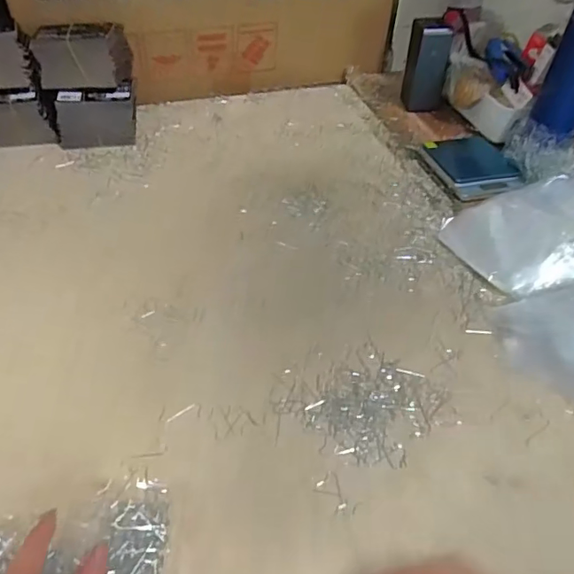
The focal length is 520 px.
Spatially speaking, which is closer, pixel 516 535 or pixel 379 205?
pixel 516 535

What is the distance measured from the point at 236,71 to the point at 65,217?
383 mm

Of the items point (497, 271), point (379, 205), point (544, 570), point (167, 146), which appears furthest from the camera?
point (167, 146)

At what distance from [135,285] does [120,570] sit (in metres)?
0.276

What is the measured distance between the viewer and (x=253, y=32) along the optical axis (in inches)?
31.07

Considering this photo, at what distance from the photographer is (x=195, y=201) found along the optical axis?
637 mm

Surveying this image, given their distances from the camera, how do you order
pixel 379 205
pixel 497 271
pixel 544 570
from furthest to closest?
1. pixel 379 205
2. pixel 497 271
3. pixel 544 570

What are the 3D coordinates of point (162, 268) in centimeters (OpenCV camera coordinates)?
(-13.3, -1.9, 55.7)

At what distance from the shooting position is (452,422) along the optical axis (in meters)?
0.450

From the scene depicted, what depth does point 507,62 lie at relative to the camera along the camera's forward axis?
71.0cm

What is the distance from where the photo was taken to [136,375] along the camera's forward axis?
1.523 ft

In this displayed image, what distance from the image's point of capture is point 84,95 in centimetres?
68.1

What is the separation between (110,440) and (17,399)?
0.093 meters

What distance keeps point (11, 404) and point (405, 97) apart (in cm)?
69.6

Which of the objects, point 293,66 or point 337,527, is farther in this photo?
point 293,66

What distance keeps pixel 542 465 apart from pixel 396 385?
13.0 cm

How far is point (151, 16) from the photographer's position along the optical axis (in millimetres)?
724

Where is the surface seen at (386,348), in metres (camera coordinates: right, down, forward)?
(0.094, 0.058, 0.496)

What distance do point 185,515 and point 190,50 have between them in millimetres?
660

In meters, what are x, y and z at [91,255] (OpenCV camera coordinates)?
(-0.215, -0.035, 0.573)

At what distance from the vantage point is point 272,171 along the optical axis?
68.8cm

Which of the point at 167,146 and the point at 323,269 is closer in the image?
the point at 323,269

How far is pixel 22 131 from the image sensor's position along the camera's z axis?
2.284 feet
